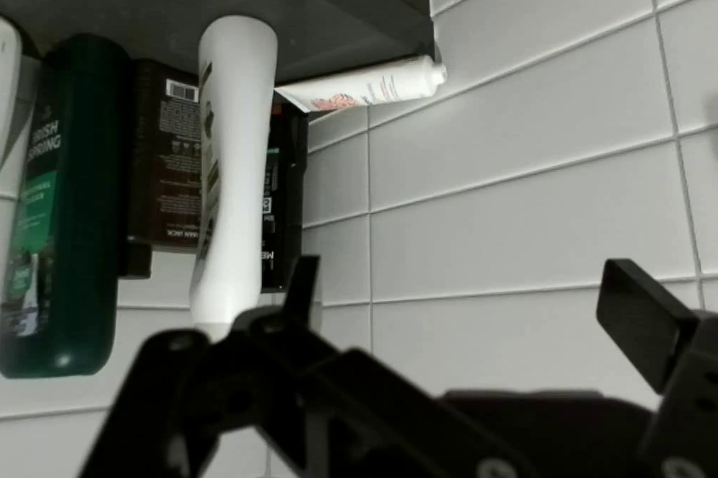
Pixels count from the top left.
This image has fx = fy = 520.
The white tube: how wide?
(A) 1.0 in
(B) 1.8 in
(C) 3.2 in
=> A
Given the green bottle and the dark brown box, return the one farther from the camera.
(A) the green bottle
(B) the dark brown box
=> B
